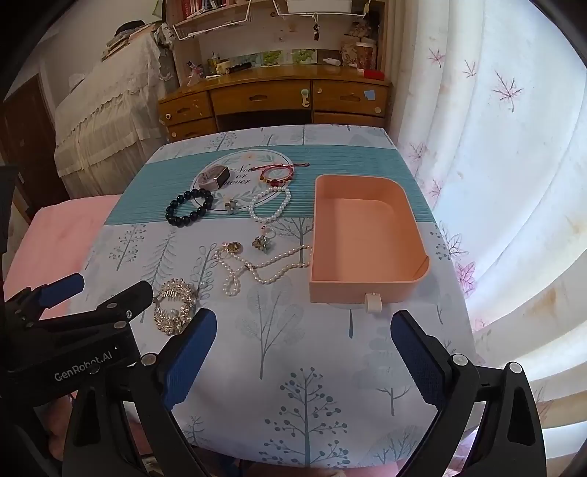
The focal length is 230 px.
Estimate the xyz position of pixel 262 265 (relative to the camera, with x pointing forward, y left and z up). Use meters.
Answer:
(0.284, 0.052, -0.017)

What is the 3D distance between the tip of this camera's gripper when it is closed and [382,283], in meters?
0.111

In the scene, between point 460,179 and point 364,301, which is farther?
point 460,179

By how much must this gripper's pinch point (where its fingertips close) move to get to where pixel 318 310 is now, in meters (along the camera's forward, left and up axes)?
(0.119, -0.017, -0.029)

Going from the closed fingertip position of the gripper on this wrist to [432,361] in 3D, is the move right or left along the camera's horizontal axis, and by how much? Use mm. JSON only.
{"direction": "right", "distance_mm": 47}

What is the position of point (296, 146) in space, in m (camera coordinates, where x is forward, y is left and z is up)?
(0.462, 0.015, 0.236)

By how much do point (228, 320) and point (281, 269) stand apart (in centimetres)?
9.2

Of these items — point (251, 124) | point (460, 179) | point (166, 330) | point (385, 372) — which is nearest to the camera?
point (385, 372)

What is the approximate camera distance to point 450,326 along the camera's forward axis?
0.221 metres

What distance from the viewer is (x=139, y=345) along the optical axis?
221mm

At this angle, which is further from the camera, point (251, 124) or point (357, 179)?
point (251, 124)

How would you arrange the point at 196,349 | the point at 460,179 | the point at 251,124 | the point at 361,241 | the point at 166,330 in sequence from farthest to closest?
1. the point at 251,124
2. the point at 460,179
3. the point at 361,241
4. the point at 166,330
5. the point at 196,349

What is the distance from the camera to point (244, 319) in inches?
9.61

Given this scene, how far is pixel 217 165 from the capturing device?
407 millimetres

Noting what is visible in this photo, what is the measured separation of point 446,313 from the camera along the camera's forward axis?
231mm

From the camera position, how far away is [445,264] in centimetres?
27.1

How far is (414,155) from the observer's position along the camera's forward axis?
674 millimetres

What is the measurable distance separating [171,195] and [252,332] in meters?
0.334

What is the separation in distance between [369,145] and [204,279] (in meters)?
0.444

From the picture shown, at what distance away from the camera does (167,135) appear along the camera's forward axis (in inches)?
41.82

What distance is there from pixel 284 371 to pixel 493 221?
41.3cm

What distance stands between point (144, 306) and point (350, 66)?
144.5cm

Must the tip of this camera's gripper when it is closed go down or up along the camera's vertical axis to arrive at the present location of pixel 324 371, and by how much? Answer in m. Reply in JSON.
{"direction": "down", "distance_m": 0.085}

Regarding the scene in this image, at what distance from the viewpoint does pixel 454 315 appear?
229 mm

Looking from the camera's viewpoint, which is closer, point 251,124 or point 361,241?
point 361,241

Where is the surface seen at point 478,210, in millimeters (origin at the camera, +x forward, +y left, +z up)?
(322, -328, 79)

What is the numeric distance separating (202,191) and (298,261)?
230 millimetres
